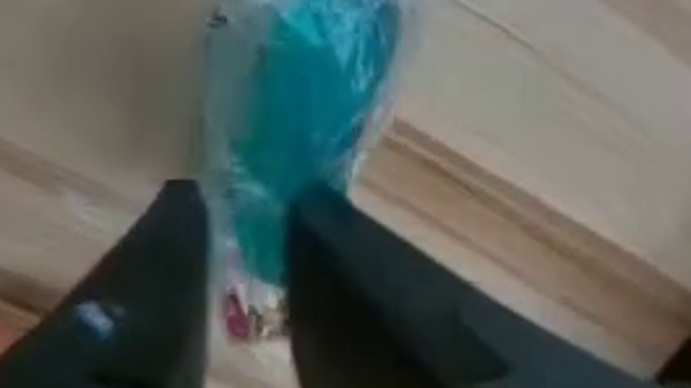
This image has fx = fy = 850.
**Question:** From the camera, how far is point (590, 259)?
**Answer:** 16.5 centimeters

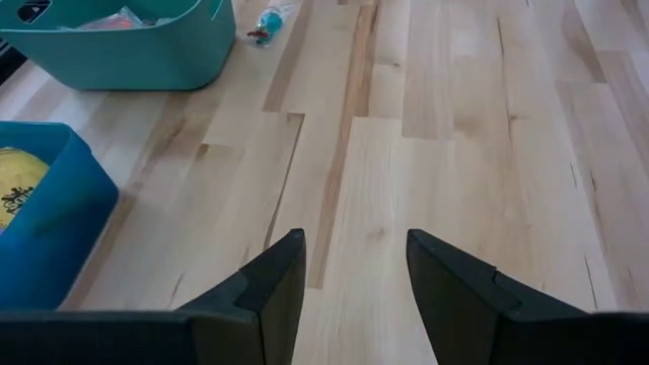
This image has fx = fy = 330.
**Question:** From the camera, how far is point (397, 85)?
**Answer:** 31.0 centimeters

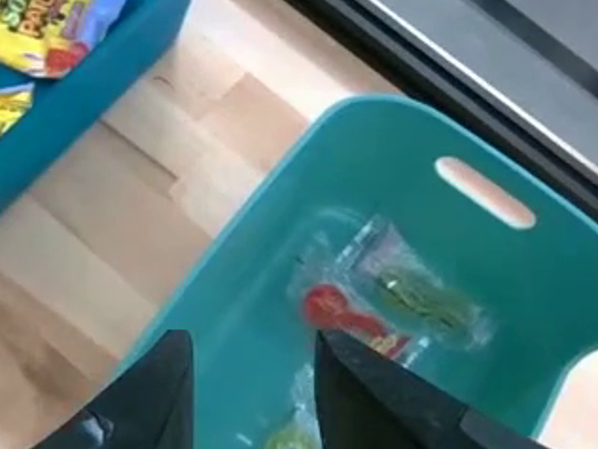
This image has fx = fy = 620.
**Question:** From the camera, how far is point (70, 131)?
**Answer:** 28.1 centimeters

